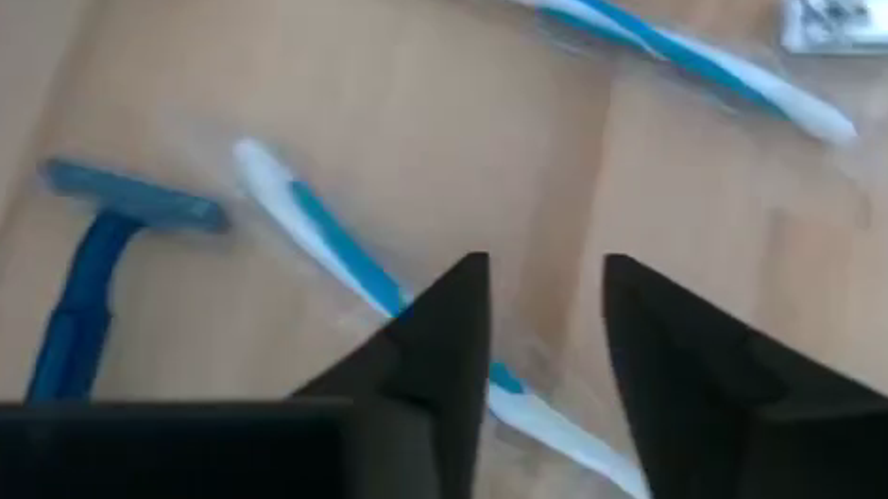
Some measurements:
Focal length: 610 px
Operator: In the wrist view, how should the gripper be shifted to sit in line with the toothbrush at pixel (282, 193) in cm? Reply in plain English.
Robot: The end effector points straight at the toothbrush at pixel (282, 193) after shifting 6.1 cm left and 0.3 cm up.
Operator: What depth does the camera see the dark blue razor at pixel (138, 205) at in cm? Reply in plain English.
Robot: In camera coordinates, the dark blue razor at pixel (138, 205) has a depth of 13.8 cm.
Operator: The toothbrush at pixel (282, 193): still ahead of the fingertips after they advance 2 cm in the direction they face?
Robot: yes
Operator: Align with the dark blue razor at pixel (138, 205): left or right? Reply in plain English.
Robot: In this image, the dark blue razor at pixel (138, 205) sits on the gripper's left.
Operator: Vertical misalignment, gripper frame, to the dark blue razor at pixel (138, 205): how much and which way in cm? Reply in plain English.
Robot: The vertical component of the dark blue razor at pixel (138, 205)'s offset from the gripper axis, in the wrist image, is 0.3 cm up.
